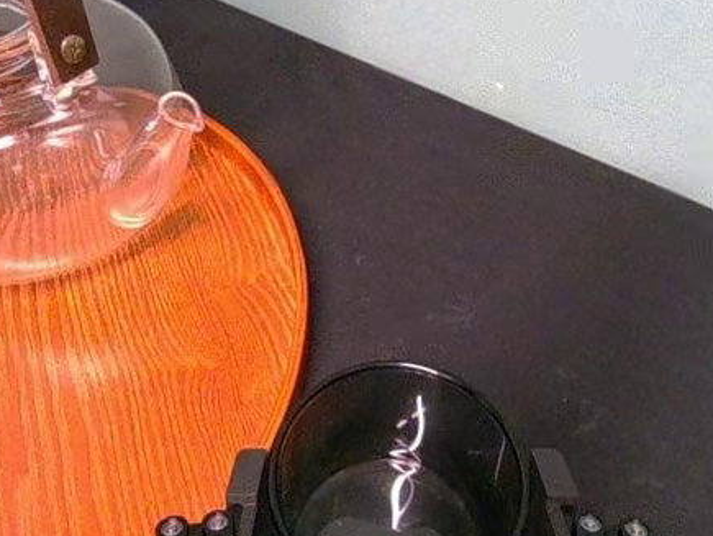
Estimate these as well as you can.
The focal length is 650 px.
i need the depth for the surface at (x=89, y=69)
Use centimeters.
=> About 23.5cm.
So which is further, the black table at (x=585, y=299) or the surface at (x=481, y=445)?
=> The black table at (x=585, y=299).
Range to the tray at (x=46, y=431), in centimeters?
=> About 23.1cm.
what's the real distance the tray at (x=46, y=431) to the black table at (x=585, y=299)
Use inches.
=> About 8.7in.
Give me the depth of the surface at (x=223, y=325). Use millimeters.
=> About 263mm.
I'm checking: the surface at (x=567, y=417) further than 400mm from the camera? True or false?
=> False.
